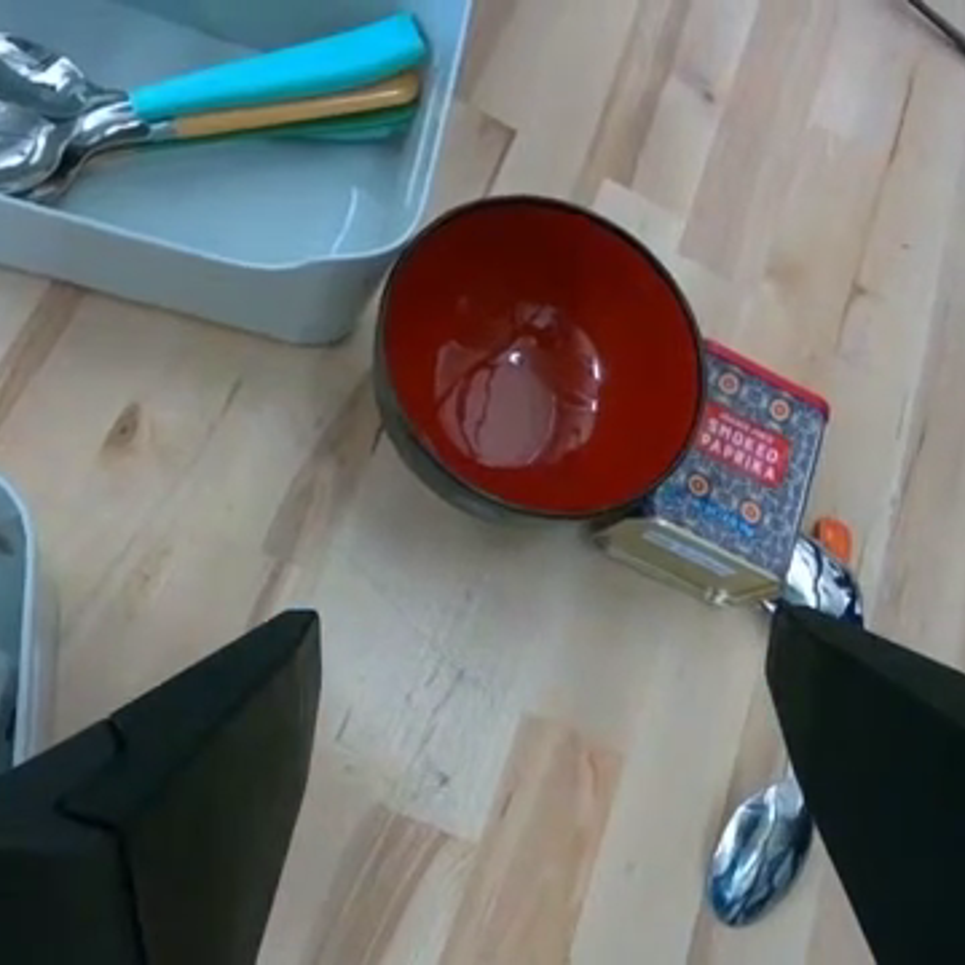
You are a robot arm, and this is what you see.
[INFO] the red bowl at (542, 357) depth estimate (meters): 0.318
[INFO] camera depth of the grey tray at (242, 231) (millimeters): 335
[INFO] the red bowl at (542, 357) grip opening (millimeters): 111
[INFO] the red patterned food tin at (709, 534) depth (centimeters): 30.5
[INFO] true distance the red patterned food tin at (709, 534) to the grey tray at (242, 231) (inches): 8.2
